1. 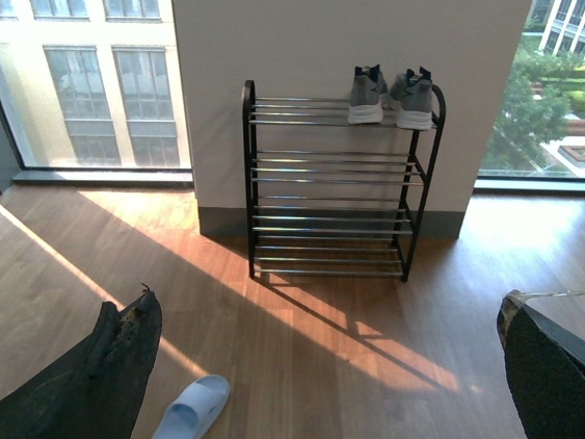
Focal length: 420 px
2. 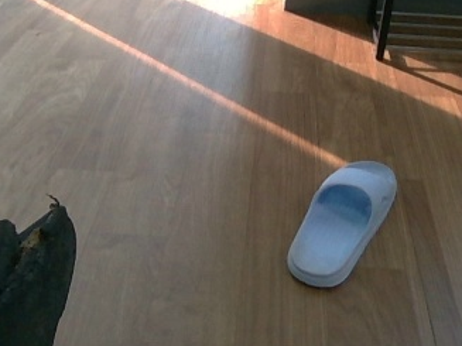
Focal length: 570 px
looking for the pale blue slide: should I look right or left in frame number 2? Right
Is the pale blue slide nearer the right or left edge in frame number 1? Left
